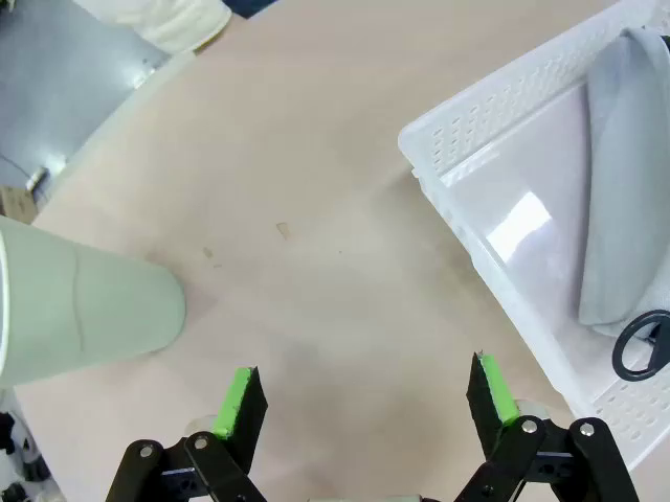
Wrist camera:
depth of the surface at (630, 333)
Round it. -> The camera is 17 centimetres from the surface at (630, 333).
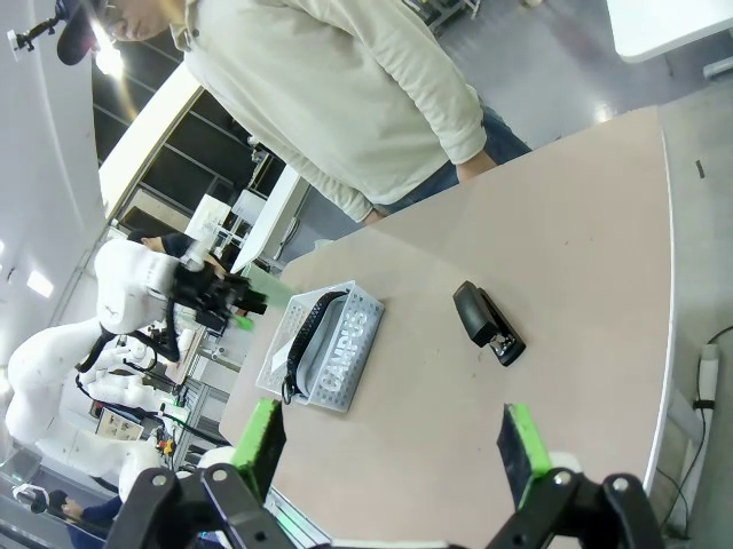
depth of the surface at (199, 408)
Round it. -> The camera is 242 centimetres from the surface at (199, 408).
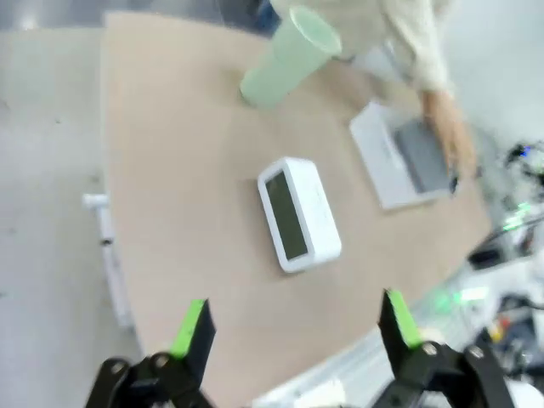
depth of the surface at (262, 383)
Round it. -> The camera is 32 centimetres from the surface at (262, 383).
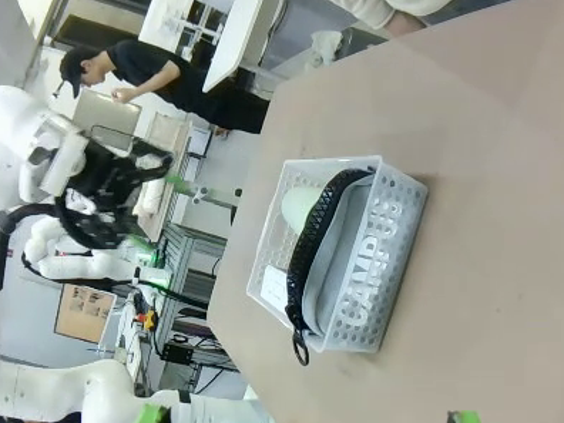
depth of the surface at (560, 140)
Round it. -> The camera is 39 centimetres from the surface at (560, 140).
